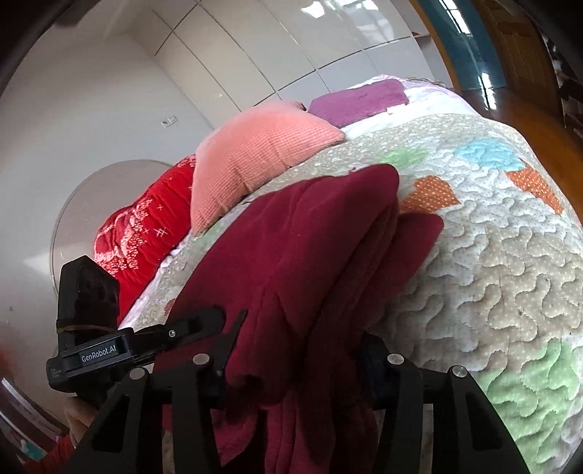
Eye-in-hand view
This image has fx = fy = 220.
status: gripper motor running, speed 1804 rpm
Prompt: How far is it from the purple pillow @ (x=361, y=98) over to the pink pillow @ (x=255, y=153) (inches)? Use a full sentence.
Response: The distance from the purple pillow @ (x=361, y=98) to the pink pillow @ (x=255, y=153) is 14.9 inches.

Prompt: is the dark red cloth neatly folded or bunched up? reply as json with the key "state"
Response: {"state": "bunched up"}

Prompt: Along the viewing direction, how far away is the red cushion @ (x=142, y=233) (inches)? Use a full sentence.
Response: In camera coordinates, the red cushion @ (x=142, y=233) has a depth of 22.0 inches.

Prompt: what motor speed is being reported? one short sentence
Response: the motor speed is 1804 rpm.

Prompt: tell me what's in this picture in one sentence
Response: a black gripper is at a dark red piece of cloth above a bed with a patterned quilt and a few colourful pillows.

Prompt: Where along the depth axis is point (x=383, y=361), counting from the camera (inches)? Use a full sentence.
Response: Point (x=383, y=361) sits 3.0 inches from the camera.

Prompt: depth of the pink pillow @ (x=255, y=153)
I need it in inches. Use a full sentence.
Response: The distance between the lens and the pink pillow @ (x=255, y=153) is 16.9 inches.

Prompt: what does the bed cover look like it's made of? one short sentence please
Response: it looks like quilted fabric.

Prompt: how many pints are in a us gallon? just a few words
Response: 8 pints

